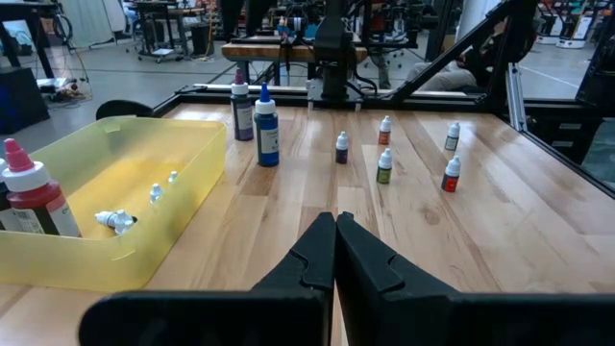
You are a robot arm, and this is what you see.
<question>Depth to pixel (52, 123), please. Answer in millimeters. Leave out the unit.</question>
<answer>2709</answer>
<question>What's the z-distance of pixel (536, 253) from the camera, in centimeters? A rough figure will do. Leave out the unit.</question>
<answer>31</answer>
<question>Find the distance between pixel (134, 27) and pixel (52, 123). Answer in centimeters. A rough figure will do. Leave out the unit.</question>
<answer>262</answer>
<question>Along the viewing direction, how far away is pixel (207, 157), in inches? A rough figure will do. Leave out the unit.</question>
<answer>15</answer>
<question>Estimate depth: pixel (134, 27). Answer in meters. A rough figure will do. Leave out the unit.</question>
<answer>4.61</answer>
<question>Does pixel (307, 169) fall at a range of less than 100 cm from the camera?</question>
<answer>Yes.</answer>
